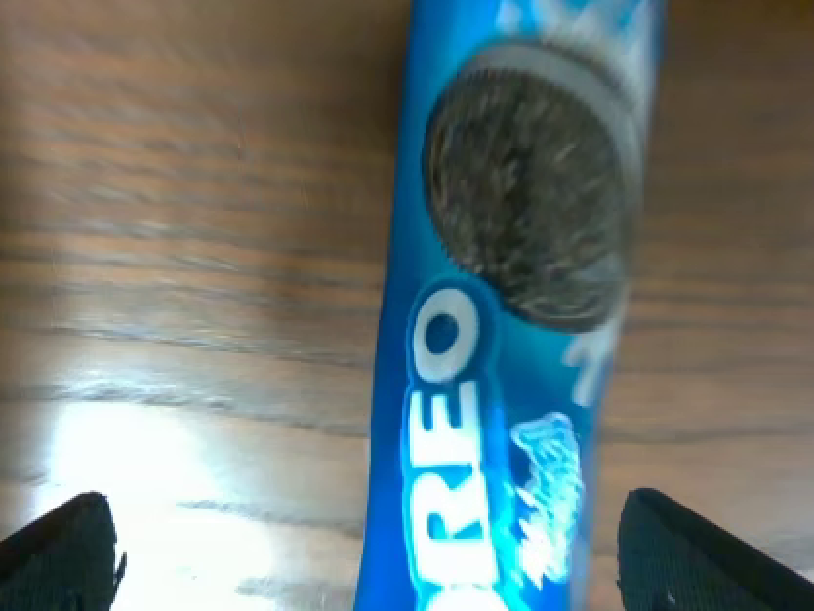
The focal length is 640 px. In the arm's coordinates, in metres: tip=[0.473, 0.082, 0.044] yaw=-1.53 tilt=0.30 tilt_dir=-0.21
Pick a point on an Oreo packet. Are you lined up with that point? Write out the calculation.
Oreo packet: at (533, 30)
Going straight down, the gripper lands at: (340, 429)
Offset right in the image ≈ 0.025 m
Offset up in the image ≈ 0.074 m
Image right, in the arm's axes = (cos(yaw), sin(yaw)) = (cos(-1.53), sin(-1.53)) = (0.041, -0.999)
Image up, in the arm's axes = (-sin(yaw), cos(yaw)) = (0.999, 0.041)
Move = offset right × image right + offset up × image up = 0.025 × (0.041, -0.999) + 0.074 × (0.999, 0.041) = (0.075, -0.022) m
New position = tip + move = (0.473, 0.082) + (0.075, -0.022) = (0.548, 0.060) m
Distance to move = √(0.075² + (-0.022)²) = 0.078 m
Lined up (within 0.02 m)? 0.078 ≥ 0.02, so no
